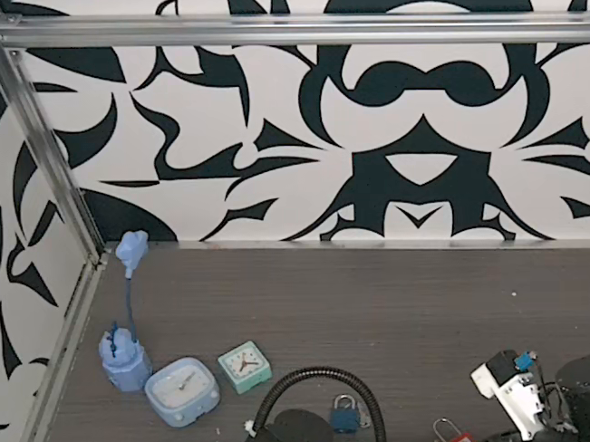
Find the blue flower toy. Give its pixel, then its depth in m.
(126, 366), 0.999 m
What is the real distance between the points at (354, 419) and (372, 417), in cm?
41.3
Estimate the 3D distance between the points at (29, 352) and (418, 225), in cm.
68.5
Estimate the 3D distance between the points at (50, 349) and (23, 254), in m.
0.178
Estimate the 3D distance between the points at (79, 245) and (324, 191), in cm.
46.3
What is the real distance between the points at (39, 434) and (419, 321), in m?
0.623
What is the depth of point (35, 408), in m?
1.079
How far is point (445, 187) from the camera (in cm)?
118.8
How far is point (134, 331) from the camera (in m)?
0.988
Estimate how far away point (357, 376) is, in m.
0.584
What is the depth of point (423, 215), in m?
1.241
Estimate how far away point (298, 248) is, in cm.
126.9
